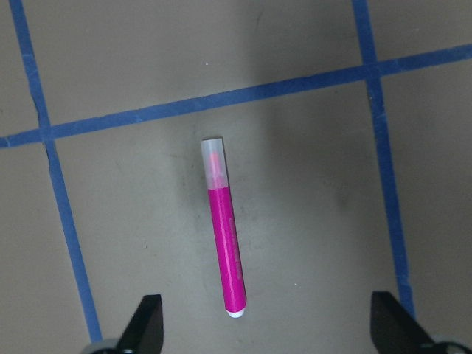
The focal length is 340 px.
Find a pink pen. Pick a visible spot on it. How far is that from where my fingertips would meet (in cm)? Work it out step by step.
Where the fingertips would meet: pixel (264, 301), depth ≈ 16.0 cm
Pink pen: pixel (212, 147), depth ≈ 24.1 cm
Ahead = object depth - fingertip depth = 24.1 - 16.0 = 8.1 cm
Right of the fingertips ≈ -3.1 cm
Down from the fingertips ≈ -7.9 cm
Total distance = √(ahead² + right² + down²) = √(8.1² + (-3.1)² + (-7.9)²) = 11.7 cm
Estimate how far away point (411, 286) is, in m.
0.26
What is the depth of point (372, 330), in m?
0.15
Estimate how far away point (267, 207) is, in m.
0.25
